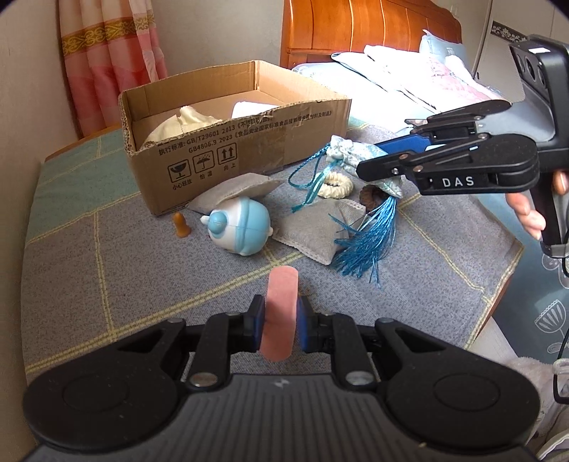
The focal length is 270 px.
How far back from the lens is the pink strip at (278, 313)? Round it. 16 cm
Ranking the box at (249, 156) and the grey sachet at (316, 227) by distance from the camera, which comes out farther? The box
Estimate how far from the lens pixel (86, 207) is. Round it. 25 cm
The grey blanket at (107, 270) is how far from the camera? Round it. 20 cm
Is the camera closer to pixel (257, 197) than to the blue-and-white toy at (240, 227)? No
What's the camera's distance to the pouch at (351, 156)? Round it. 21 cm
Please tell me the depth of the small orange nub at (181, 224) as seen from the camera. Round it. 22 cm
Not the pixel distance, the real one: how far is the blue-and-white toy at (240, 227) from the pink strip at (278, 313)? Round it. 7 cm
